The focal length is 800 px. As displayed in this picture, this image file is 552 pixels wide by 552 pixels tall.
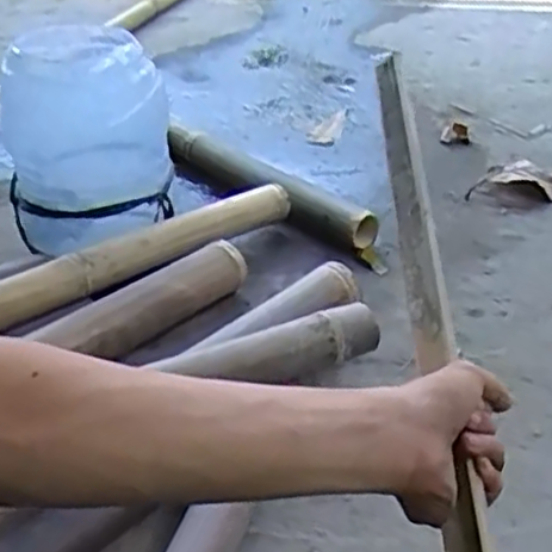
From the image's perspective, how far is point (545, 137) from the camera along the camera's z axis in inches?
63.23

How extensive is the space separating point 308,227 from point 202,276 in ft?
0.744

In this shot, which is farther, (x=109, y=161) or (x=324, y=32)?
(x=324, y=32)

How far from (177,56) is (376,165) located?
0.921 meters

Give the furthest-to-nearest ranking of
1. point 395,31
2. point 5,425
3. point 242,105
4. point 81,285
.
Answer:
point 395,31 → point 242,105 → point 81,285 → point 5,425

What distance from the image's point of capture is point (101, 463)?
430 mm

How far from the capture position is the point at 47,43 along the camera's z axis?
126.9cm

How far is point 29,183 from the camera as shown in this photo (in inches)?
47.39

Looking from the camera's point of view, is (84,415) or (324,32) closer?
(84,415)

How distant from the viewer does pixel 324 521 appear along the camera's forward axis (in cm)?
84.3

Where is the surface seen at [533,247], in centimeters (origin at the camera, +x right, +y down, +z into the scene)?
(41.0, -4.6, 126.2)

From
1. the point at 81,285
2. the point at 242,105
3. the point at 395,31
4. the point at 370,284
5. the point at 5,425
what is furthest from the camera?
the point at 395,31

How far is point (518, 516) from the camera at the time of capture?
822 millimetres

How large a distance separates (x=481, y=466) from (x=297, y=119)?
53.18 inches

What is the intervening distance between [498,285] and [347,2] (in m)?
1.641

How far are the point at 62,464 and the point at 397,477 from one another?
178 millimetres

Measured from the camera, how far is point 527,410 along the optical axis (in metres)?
0.940

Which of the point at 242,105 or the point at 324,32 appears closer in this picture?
the point at 242,105

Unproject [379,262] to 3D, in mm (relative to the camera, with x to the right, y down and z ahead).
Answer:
(163, -21, 1252)

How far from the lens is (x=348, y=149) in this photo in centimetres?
158.5

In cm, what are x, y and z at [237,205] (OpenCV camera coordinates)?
(-6.2, -11.6, 132.1)

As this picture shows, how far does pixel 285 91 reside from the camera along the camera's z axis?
6.153ft

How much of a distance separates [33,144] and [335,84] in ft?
2.885
